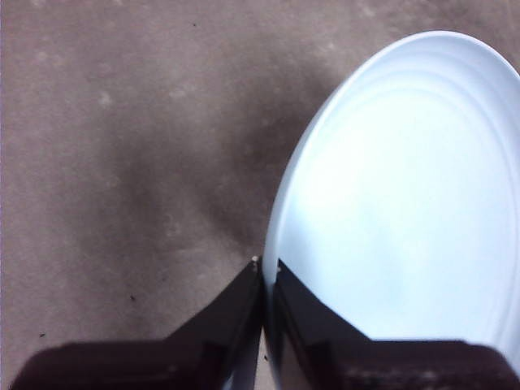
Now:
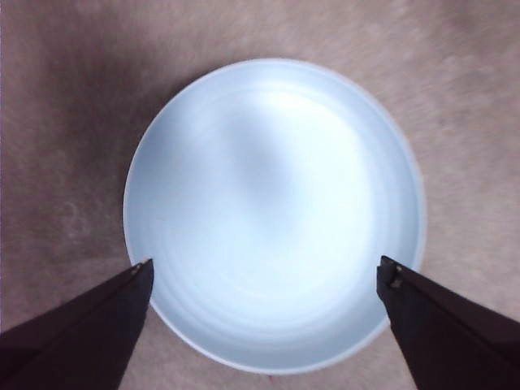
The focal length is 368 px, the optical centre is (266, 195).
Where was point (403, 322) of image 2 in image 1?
on the gripper
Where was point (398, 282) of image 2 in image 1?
on the gripper
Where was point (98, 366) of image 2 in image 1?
on the gripper
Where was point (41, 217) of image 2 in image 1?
[147, 223]
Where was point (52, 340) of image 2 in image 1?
on the gripper
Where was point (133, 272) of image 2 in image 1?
on the gripper
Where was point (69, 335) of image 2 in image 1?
on the gripper
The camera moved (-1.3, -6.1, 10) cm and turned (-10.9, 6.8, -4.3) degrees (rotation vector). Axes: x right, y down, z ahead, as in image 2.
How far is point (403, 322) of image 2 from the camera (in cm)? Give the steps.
In image 1: it moves with the camera, so can't triangulate
Depth by eye ≈ 11.3 cm
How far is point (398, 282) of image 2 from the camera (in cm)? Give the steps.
In image 1: it moves with the camera, so can't triangulate
Depth by eye ≈ 11.4 cm
